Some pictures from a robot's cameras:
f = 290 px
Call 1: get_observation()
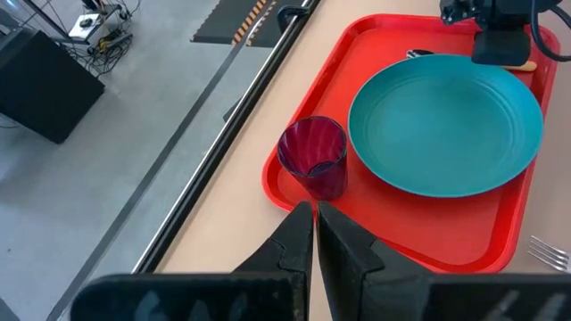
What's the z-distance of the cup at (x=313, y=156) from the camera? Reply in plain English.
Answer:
416 millimetres or so.
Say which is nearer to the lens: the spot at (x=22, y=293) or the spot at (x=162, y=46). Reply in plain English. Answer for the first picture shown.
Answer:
That would be the spot at (x=22, y=293).
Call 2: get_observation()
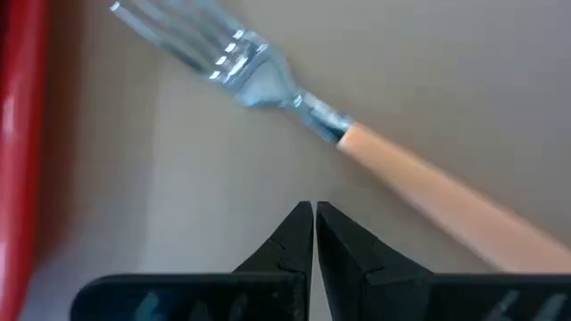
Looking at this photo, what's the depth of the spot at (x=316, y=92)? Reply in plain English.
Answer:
Somewhere near 109 millimetres.
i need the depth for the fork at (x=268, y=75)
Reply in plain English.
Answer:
Its depth is about 109 millimetres.
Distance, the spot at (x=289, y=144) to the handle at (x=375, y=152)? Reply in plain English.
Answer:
Estimated: 32 millimetres.
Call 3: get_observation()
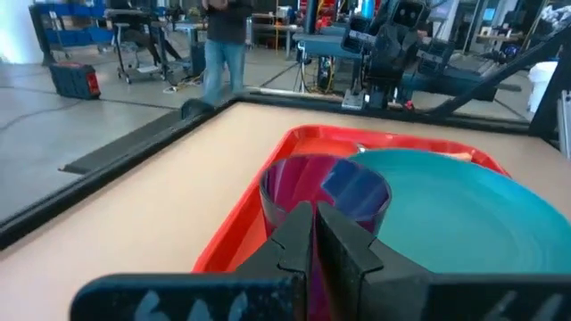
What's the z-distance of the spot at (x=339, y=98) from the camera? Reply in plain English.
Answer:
Around 854 millimetres.
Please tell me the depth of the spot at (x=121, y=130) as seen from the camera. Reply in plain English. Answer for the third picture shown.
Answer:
Close to 2562 millimetres.
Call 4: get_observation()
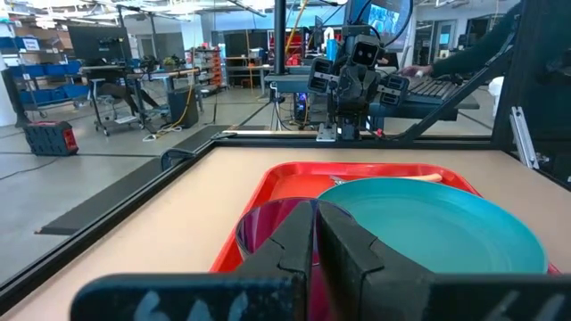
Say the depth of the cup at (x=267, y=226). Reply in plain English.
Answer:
About 229 millimetres from the camera.
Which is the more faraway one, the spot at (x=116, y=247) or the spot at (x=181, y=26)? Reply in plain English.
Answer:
The farther one is the spot at (x=181, y=26).
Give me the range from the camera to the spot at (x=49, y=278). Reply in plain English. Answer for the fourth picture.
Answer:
Estimated at 391 millimetres.
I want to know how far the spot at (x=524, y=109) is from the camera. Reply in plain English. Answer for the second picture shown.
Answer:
About 104 millimetres from the camera.
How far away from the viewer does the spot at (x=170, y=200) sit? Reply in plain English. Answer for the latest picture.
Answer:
I'd estimate 578 millimetres.
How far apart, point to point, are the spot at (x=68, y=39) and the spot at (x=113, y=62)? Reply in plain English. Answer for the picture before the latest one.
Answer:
I'd say 625 millimetres.
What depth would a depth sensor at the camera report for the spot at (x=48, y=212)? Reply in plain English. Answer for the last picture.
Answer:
It's about 2225 millimetres away.
